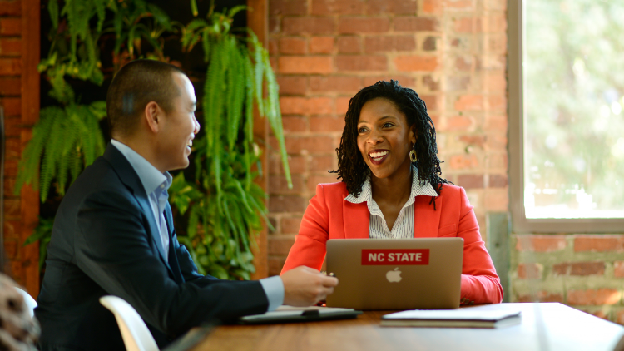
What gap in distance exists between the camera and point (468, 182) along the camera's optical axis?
8.43 feet

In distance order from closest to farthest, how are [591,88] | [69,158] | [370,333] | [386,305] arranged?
1. [370,333]
2. [386,305]
3. [69,158]
4. [591,88]

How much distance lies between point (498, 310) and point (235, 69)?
1471mm

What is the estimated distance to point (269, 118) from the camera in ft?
7.63

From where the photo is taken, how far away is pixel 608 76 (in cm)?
267

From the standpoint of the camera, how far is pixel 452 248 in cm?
133

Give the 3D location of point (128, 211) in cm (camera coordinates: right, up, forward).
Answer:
(-43, -9, 125)

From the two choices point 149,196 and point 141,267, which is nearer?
point 141,267

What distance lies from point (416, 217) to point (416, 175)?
19 centimetres

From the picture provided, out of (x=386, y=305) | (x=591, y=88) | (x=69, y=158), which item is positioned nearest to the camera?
(x=386, y=305)

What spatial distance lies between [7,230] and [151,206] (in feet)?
4.61

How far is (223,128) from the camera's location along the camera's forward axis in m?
2.34

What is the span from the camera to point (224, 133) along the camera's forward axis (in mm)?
2352

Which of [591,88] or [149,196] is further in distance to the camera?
[591,88]

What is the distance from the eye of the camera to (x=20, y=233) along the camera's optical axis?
248cm

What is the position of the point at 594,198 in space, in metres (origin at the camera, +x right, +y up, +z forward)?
(1.42, -0.11, 2.66)

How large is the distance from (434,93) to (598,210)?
102cm

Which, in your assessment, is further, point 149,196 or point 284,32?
point 284,32

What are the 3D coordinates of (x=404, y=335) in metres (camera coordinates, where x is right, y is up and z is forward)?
(0.19, -0.33, 1.09)

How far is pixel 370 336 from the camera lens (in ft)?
3.58

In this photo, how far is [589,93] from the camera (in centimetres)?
266

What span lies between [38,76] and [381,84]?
1.56 m

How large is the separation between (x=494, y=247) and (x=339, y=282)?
1.47 metres
